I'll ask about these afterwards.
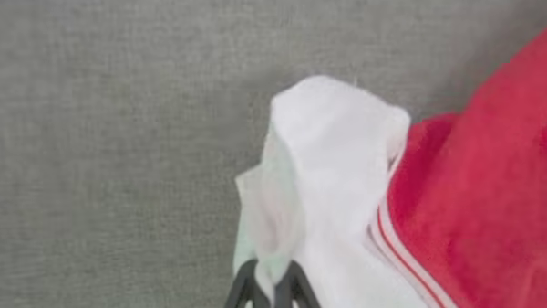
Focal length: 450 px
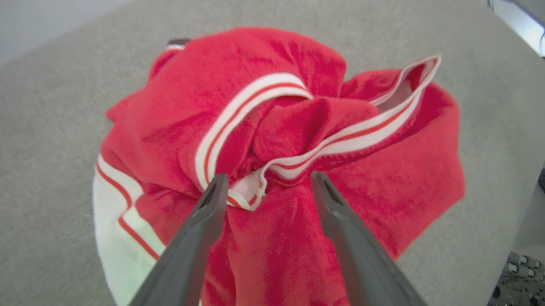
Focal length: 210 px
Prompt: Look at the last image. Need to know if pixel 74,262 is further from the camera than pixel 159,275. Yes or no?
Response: Yes.

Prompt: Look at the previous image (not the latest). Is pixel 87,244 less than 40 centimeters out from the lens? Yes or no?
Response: Yes.

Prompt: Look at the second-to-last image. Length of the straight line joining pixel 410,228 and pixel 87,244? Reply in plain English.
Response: The 3D distance between pixel 410,228 and pixel 87,244 comes to 12.1 centimeters.

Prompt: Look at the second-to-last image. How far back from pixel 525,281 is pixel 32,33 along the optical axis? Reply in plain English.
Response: Behind pixel 525,281, at a greater camera distance, sits pixel 32,33, by 3.5 centimeters.

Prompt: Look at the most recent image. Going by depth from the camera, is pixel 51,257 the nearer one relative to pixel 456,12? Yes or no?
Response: Yes.

